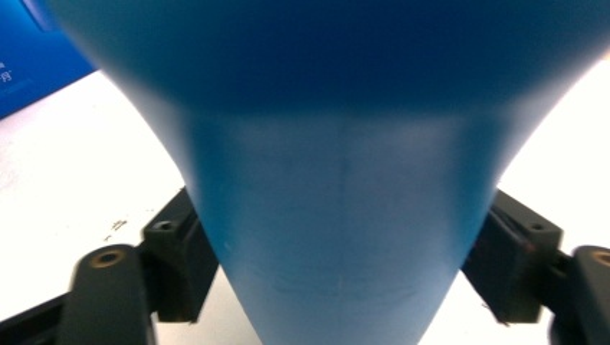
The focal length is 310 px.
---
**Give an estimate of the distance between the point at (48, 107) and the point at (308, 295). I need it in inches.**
About 13.1 inches.

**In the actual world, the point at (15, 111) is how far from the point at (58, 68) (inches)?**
About 2.1 inches.

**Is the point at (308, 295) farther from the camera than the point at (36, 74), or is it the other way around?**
The point at (36, 74).

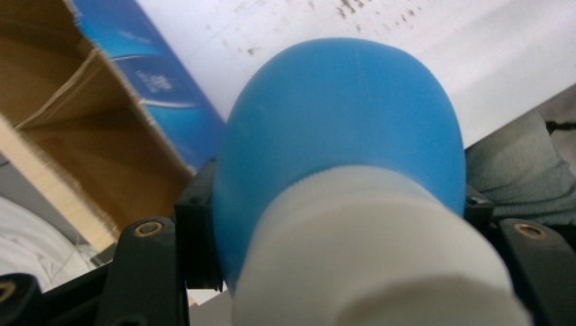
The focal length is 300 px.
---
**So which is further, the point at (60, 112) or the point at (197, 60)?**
The point at (197, 60).

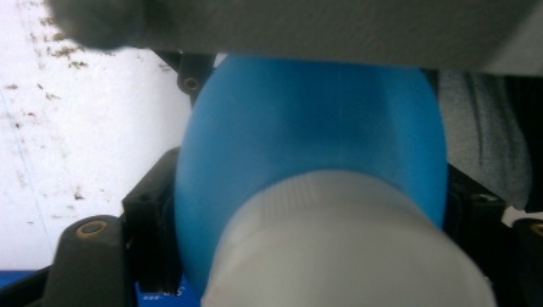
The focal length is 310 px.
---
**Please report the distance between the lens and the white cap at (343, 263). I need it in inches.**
About 2.1 inches.

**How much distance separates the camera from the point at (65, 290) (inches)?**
About 2.5 inches.

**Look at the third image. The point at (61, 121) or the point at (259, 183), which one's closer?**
The point at (259, 183).

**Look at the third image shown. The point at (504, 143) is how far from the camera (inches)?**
About 13.8 inches.

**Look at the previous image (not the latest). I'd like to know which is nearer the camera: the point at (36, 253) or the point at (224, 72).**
The point at (224, 72).

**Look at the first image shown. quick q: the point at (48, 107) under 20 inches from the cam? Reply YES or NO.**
YES.

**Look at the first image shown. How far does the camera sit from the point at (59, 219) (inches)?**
About 7.9 inches.

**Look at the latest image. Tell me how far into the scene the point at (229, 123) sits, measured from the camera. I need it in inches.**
About 3.2 inches.

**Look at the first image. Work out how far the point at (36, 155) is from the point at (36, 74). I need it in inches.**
About 3.7 inches.

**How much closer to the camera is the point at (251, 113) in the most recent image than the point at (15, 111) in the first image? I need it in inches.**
7.9 inches.

